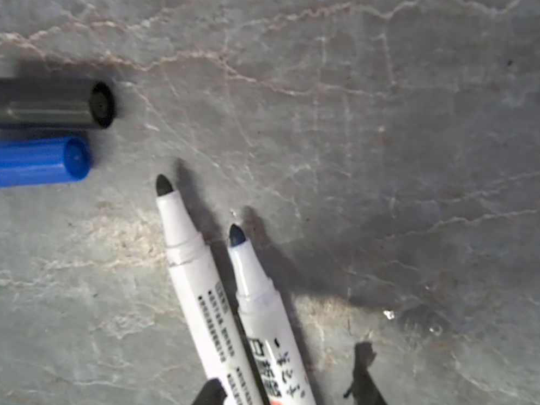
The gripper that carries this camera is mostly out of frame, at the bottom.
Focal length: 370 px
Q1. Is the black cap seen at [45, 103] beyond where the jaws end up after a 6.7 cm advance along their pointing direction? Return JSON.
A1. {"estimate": false}

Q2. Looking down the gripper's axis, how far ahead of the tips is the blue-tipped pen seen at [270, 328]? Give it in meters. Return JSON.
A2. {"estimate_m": 0.018}

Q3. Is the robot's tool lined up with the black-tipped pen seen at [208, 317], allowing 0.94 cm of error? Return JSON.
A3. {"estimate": false}

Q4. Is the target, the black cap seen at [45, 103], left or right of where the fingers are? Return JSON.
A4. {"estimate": "left"}

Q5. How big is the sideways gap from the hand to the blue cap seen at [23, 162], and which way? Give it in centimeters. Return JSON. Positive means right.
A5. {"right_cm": -7.5}

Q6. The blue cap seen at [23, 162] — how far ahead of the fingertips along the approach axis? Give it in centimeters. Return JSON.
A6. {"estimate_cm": 3.7}

